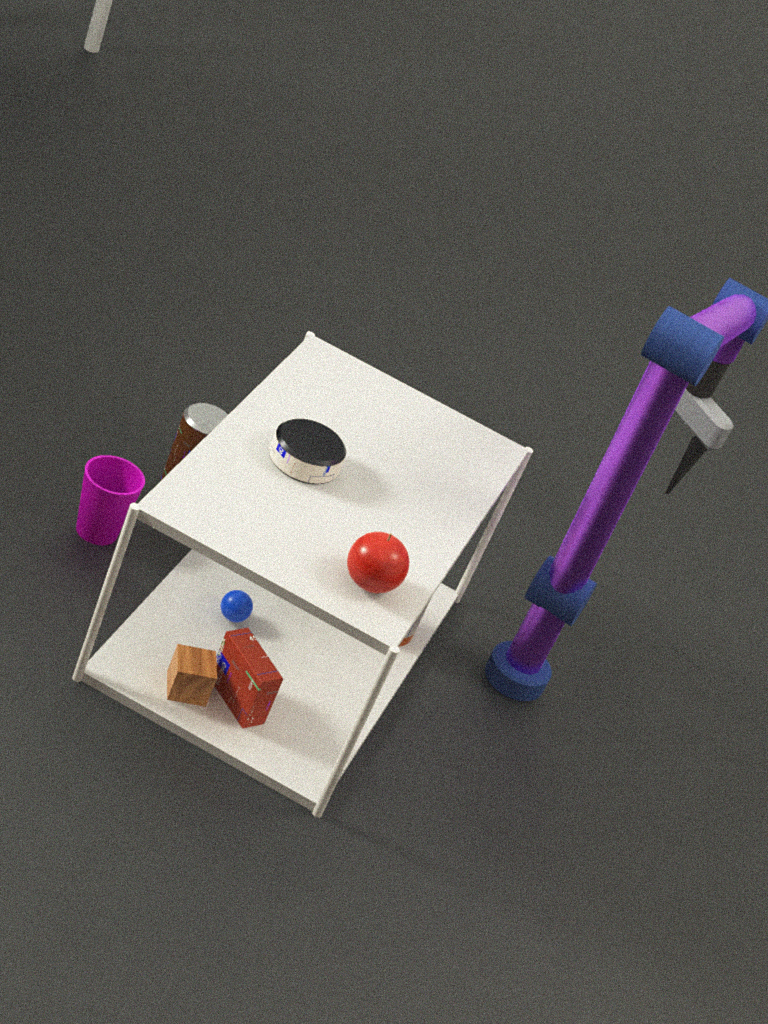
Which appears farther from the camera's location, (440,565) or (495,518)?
(495,518)

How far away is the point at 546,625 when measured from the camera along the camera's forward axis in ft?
7.52

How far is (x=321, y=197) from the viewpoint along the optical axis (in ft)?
10.62

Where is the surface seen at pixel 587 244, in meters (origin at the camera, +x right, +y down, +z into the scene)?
(0.382, -0.502, 3.457)

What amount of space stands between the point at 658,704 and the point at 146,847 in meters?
0.79

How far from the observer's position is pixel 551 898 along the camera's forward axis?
209.7 cm

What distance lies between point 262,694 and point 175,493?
0.26 meters

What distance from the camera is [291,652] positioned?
2.25 meters

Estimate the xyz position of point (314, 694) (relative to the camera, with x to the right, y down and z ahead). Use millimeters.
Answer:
(-83, 219, 2206)

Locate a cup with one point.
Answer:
(107, 497)

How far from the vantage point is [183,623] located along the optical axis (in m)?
2.23

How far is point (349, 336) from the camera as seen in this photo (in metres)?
2.90

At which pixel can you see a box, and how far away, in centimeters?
(246, 678), 209.9 centimeters

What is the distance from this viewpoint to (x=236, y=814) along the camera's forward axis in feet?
6.67

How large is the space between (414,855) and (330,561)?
0.35m

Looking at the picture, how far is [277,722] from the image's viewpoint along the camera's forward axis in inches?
84.53

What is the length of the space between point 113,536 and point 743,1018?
94.6 centimetres

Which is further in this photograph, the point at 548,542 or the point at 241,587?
the point at 548,542

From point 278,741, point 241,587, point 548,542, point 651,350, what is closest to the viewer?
point 651,350
